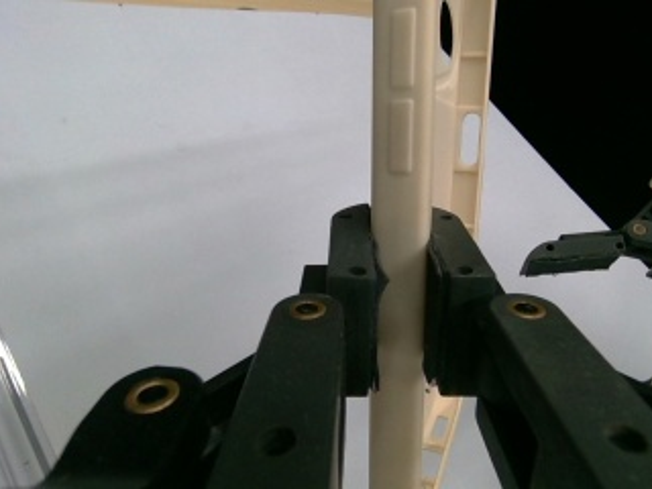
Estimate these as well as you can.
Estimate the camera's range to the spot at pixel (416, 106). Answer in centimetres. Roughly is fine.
Its depth is about 9 centimetres.

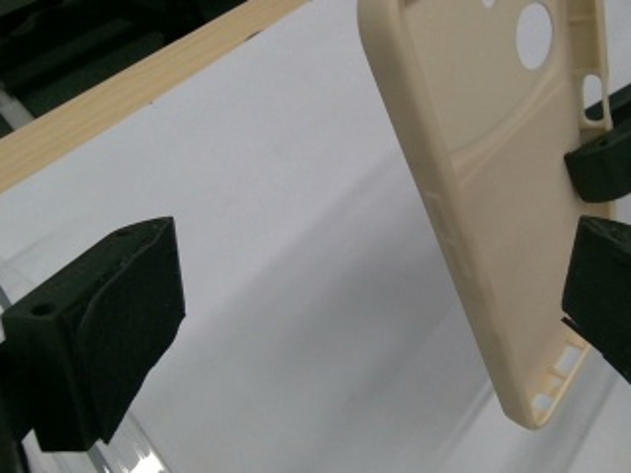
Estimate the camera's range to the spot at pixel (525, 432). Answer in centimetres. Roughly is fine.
Its depth is about 20 centimetres.

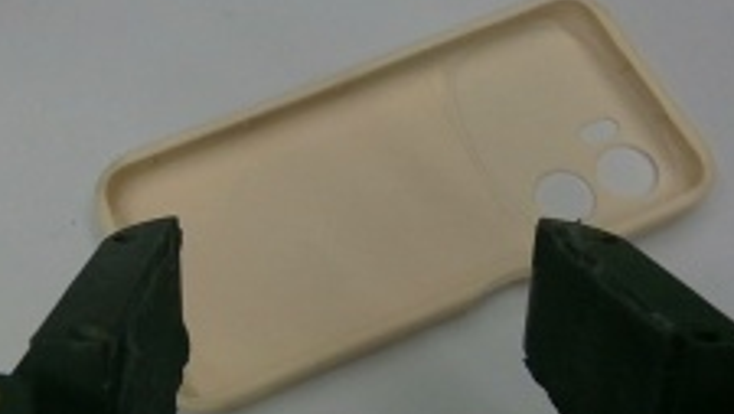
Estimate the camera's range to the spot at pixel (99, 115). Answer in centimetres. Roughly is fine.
Its depth is about 22 centimetres.

